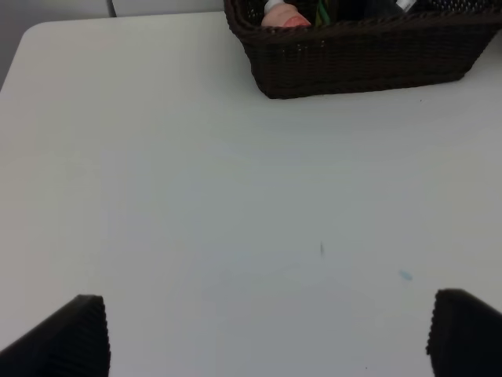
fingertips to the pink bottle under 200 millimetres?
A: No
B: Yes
A: No
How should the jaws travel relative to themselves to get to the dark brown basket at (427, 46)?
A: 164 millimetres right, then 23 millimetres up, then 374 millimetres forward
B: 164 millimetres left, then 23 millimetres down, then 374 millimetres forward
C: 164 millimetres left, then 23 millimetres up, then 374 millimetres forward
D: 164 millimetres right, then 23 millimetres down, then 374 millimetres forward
A: 164 millimetres right, then 23 millimetres up, then 374 millimetres forward
